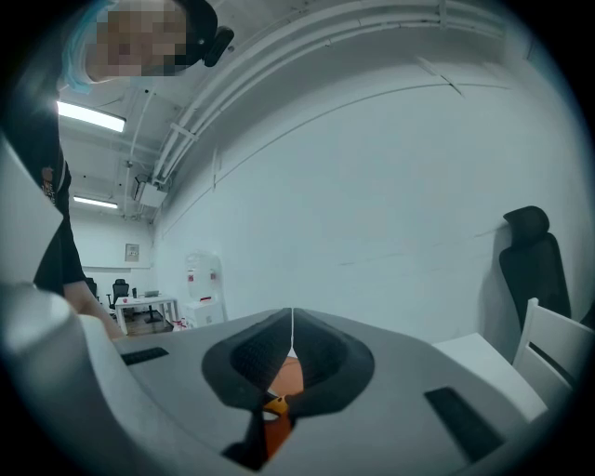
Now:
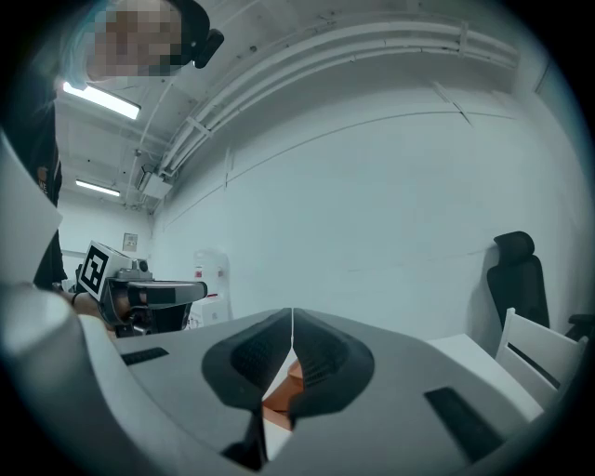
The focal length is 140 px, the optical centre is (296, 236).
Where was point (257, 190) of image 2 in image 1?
[242, 187]
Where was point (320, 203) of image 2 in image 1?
[304, 193]
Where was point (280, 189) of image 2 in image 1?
[264, 183]
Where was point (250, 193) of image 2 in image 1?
[236, 192]
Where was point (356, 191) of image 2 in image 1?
[342, 176]
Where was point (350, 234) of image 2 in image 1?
[339, 224]
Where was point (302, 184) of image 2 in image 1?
[285, 176]
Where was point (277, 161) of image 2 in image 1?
[260, 156]
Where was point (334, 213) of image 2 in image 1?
[319, 202]
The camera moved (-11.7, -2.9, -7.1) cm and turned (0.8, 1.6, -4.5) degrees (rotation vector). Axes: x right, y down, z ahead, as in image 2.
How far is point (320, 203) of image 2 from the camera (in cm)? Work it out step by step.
In image 1: (304, 193)
Lens distortion: small
Without the rotation = (304, 193) rotated by (-0.8, -1.6, 4.5) degrees = (303, 196)
Parallax in x = 303 - 320 = -17 px
Pixels from centre = 303 - 296 = 7 px
Depth = (focal length · move right - pixels from centre · move ahead) / parallax = (140 · (-11.7) - 7 · (-7.1)) / (-17) = (-1638 - (-49.7)) / (-17) = -1588.3 / (-17) = 93.4 cm
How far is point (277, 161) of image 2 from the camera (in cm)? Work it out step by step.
In image 1: (260, 156)
Lens distortion: too large to triangulate
Depth by eye ≈ 120.9 cm
